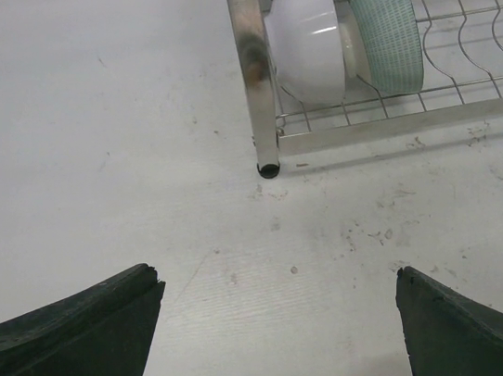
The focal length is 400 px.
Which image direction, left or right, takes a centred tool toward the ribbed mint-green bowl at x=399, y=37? right
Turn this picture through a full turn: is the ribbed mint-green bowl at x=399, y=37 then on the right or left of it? right
